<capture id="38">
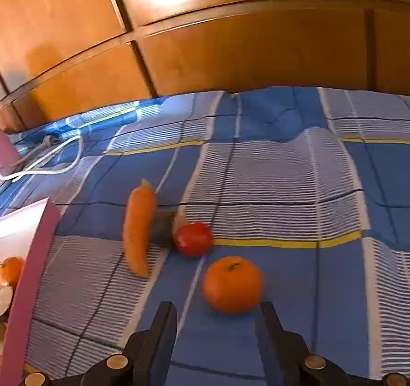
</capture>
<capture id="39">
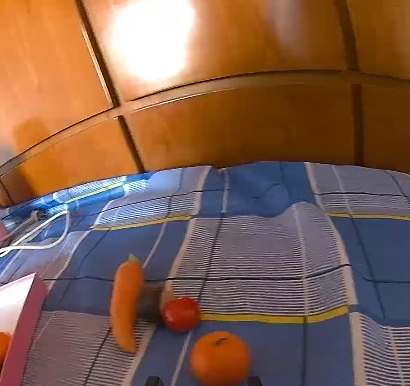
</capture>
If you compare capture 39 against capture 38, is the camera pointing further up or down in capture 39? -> Up.
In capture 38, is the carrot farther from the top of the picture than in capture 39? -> No.
